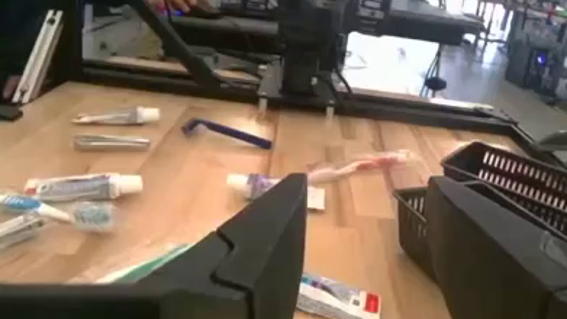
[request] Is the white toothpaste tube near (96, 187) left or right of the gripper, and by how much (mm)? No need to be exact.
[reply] left 227
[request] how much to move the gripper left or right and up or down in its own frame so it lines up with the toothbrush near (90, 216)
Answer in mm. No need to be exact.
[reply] left 209, down 160
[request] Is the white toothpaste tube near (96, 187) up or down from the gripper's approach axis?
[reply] down
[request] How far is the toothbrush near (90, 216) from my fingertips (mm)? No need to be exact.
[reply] 352
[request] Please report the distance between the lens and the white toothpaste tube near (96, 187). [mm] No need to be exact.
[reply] 430
